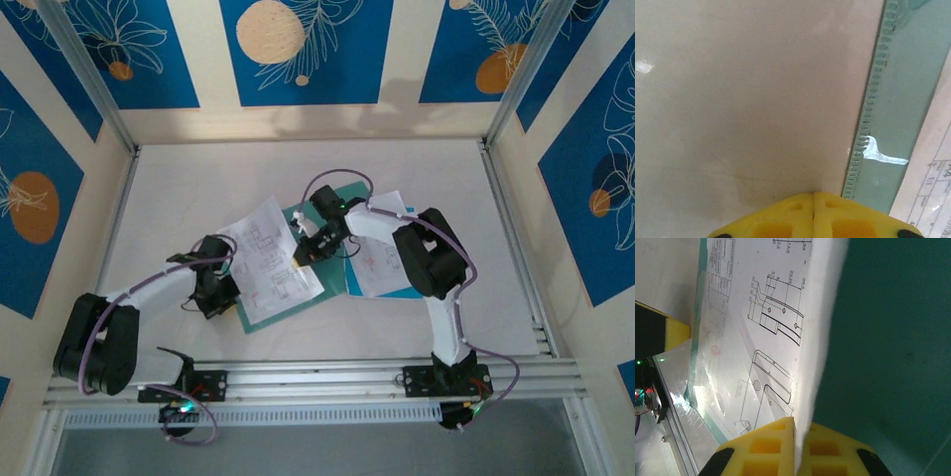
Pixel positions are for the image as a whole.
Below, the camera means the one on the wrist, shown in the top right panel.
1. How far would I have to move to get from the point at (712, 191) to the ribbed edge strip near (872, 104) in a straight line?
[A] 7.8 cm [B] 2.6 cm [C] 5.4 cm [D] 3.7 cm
[C]
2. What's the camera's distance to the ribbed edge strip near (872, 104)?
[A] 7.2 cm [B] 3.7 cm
[A]
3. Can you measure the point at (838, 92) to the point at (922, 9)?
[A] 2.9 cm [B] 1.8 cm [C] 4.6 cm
[A]
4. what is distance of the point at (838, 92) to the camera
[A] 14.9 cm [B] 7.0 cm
[B]
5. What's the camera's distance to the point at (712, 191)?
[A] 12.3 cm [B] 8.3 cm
[B]
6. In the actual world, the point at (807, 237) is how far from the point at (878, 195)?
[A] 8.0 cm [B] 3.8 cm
[B]
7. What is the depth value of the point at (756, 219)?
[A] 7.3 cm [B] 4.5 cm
[A]
